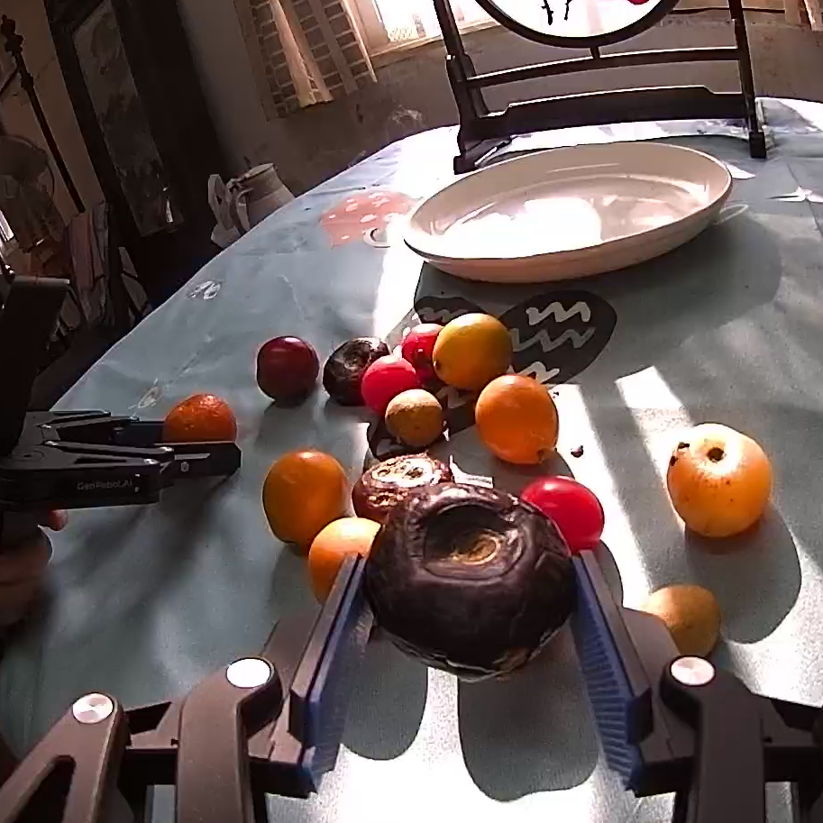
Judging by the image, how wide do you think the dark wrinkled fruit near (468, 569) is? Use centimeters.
About 4.2 cm.
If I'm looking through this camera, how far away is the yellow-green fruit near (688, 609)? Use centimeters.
About 14.4 cm.
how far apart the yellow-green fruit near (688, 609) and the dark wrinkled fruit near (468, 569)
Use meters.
About 0.078 m.
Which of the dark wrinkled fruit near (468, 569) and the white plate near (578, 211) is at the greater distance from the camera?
The white plate.
